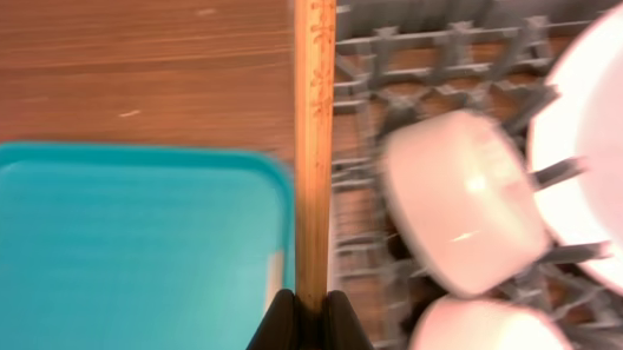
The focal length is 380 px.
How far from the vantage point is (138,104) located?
35.6cm

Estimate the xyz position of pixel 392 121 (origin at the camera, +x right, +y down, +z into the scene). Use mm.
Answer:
(68, -45, 325)

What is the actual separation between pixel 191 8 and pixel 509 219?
13.62 inches

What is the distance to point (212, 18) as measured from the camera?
14.88 inches

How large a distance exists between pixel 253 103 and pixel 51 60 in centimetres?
20.9

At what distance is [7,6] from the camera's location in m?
0.39

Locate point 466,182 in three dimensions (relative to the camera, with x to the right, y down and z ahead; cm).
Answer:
(8.1, 0.4, 20.1)

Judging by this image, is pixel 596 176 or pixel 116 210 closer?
pixel 596 176

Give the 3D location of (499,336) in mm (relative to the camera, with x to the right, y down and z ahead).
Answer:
(96, 83, 195)

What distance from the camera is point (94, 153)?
1.091ft

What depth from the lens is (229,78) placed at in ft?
1.18

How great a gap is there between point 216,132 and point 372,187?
0.15m

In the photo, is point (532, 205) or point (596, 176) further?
point (596, 176)

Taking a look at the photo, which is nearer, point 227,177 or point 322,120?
point 322,120

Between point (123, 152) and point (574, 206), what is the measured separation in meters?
0.35

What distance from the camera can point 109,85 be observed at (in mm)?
362

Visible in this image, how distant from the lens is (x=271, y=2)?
38.0 cm

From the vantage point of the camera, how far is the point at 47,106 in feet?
1.18

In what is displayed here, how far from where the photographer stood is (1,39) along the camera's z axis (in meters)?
0.38

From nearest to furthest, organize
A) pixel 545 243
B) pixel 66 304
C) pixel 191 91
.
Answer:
pixel 545 243, pixel 66 304, pixel 191 91

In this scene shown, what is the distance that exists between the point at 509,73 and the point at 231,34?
0.861 feet

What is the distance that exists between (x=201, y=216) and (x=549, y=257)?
0.26 meters

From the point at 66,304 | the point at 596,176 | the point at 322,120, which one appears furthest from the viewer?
the point at 66,304
